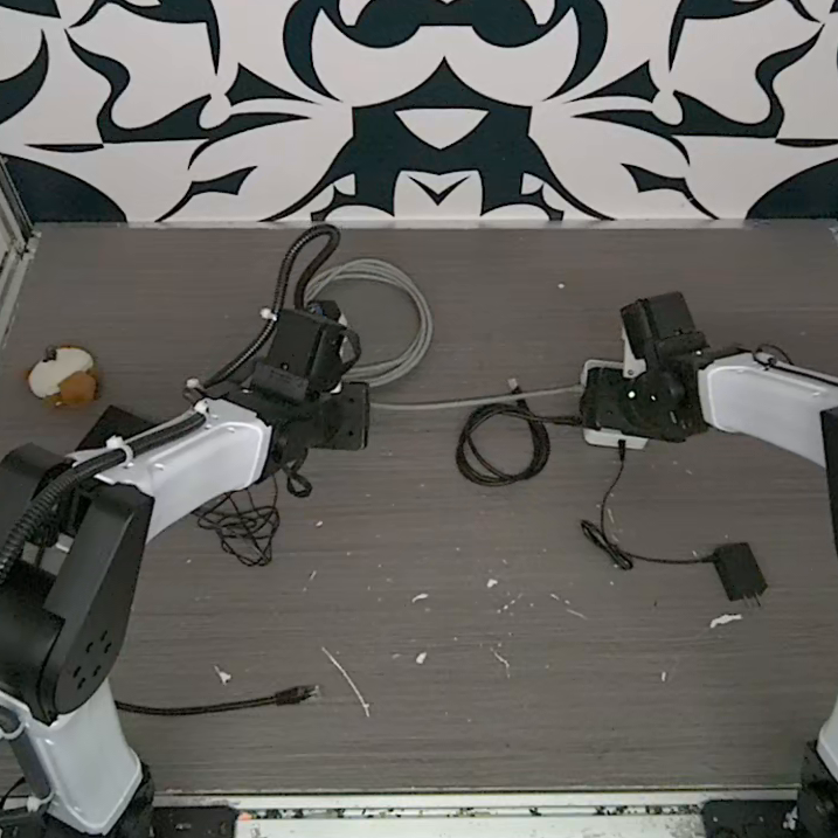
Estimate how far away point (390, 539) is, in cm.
94.1
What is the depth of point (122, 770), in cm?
63.7
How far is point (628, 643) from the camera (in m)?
0.879
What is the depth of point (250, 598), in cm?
91.1
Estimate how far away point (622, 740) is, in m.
0.826
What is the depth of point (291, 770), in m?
0.810
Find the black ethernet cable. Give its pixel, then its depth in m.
(298, 694), 0.834 m
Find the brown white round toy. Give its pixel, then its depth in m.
(68, 378), 1.044 m
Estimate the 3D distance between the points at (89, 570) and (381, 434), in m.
0.567
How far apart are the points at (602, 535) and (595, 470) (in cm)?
8.4
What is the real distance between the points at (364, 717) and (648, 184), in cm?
79.9
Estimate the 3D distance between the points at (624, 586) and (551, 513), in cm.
10.6
